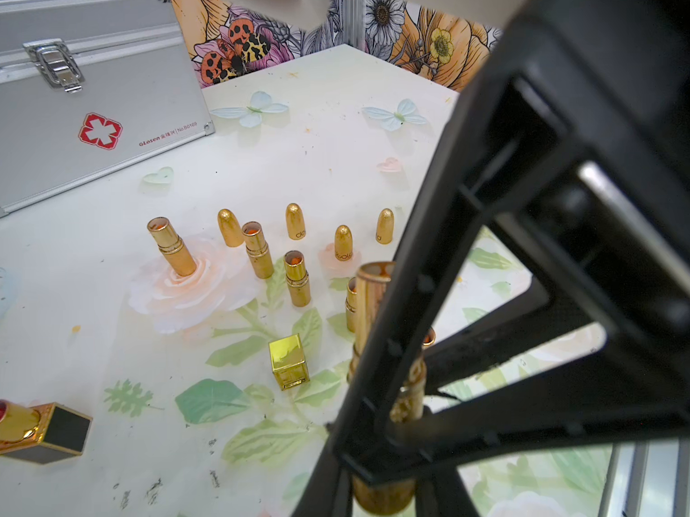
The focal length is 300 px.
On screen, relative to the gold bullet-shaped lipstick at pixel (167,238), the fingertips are lower.
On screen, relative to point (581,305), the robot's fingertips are lower.
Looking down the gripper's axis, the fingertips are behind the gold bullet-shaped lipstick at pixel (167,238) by 18.4 cm.
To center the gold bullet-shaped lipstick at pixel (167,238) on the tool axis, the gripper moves 19.5 cm to the left and 2.1 cm down.
